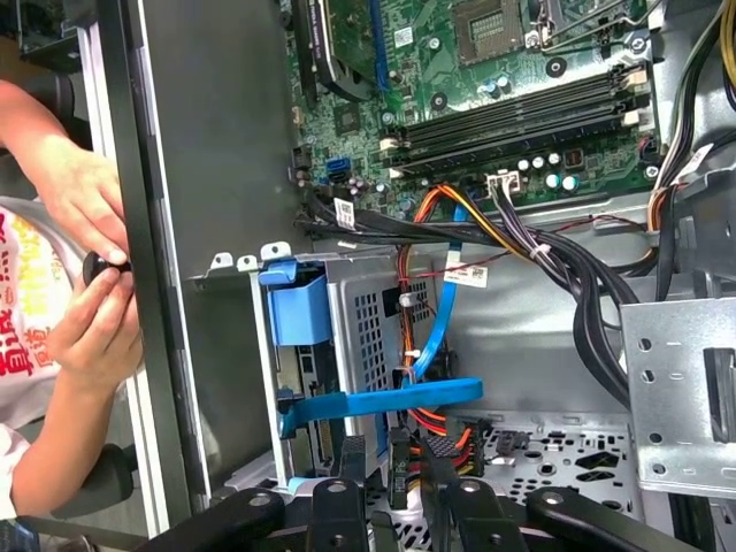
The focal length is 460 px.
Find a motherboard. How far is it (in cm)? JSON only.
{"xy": [474, 94], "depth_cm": 30.0}
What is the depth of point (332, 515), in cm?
10.1
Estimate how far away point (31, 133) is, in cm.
51.8
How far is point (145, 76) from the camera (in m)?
0.227
